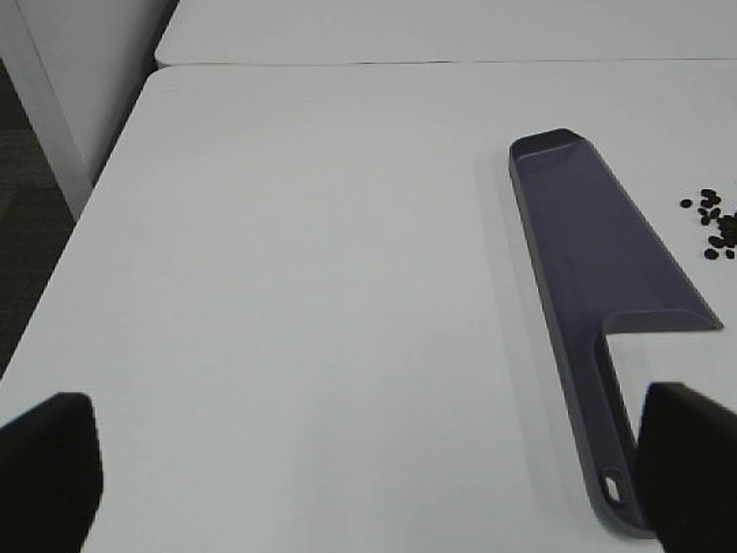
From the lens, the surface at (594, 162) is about 534 mm away.
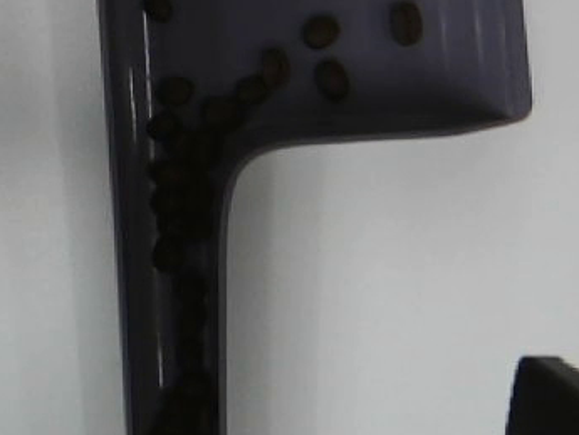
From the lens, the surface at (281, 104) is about 225 mm away.
